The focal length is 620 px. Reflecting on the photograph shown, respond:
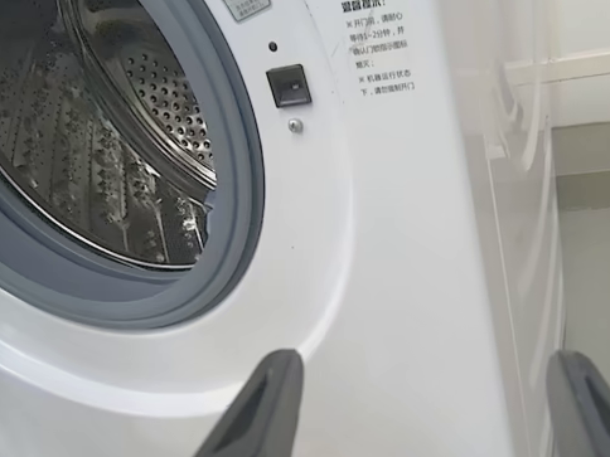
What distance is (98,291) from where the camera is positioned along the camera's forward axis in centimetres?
52.6

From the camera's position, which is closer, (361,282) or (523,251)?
(361,282)

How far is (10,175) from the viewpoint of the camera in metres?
0.59

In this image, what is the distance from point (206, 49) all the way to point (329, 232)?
0.405 ft

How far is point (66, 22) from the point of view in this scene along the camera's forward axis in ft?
2.48

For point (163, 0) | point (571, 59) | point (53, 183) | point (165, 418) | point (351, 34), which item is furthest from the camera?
point (571, 59)

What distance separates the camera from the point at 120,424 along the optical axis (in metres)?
0.55

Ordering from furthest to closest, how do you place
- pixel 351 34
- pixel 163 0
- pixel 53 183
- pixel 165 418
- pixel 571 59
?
1. pixel 571 59
2. pixel 53 183
3. pixel 165 418
4. pixel 163 0
5. pixel 351 34

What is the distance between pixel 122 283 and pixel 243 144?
0.674 ft

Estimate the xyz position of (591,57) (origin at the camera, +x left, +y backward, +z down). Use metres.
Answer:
(-0.483, -1.017, -0.293)

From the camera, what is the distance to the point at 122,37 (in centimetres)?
76.2

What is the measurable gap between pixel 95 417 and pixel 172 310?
154mm

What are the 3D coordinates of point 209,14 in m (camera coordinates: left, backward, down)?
(0.049, -0.351, -0.113)

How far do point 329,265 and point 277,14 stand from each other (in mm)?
151

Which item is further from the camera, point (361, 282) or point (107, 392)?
point (107, 392)

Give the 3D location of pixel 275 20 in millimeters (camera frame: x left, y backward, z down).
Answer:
(14, -335, -107)

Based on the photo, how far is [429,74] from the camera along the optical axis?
0.30 m

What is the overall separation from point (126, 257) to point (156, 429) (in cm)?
15.1

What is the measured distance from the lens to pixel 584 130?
1.16 meters

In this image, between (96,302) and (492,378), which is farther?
(96,302)

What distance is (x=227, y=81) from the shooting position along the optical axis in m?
0.36

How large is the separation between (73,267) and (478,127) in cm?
36.8

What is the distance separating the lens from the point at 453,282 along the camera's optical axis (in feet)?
1.15
